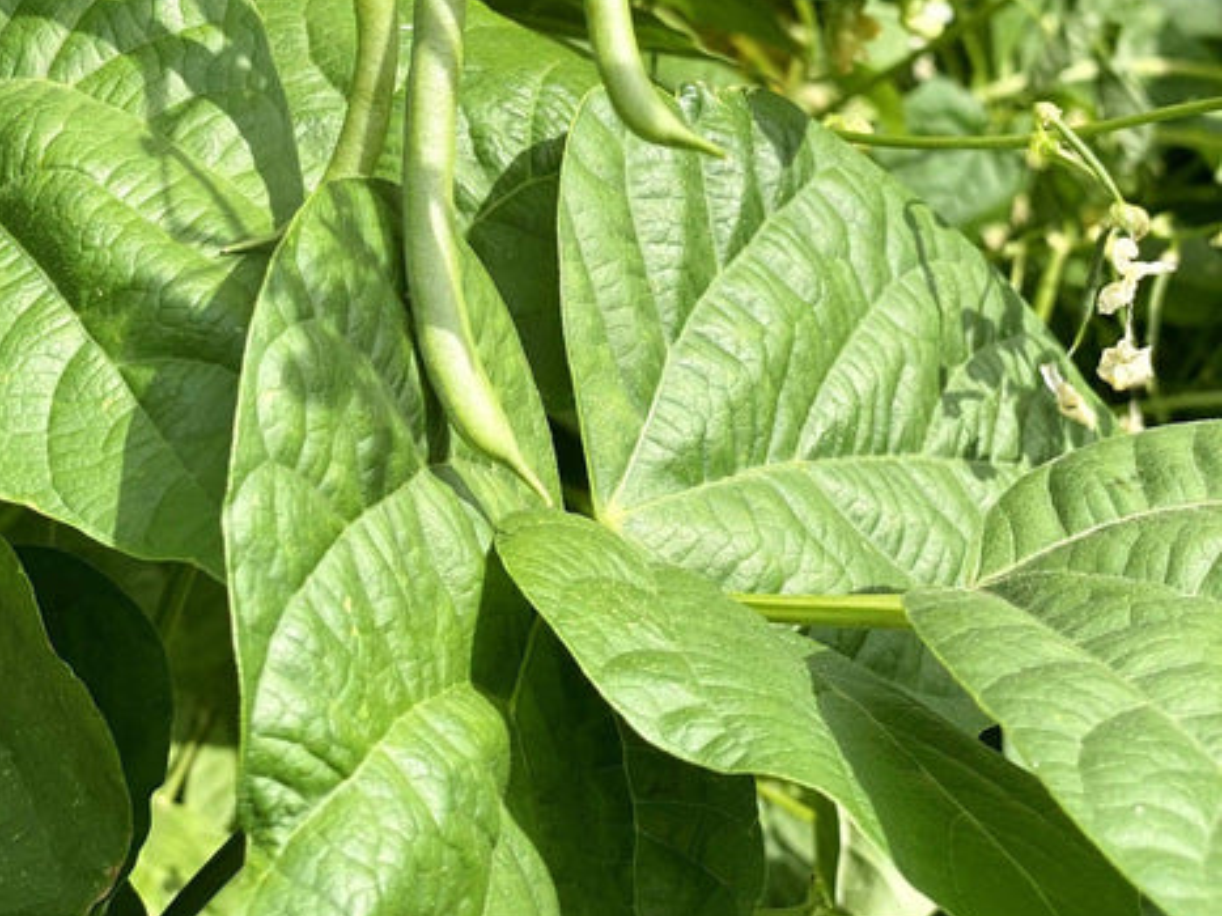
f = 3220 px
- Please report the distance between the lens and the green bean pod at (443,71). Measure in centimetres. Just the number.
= 47.5
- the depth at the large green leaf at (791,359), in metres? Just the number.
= 0.556
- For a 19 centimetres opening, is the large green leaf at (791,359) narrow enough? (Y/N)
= Y.
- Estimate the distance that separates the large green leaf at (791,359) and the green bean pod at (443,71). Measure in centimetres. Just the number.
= 11.2
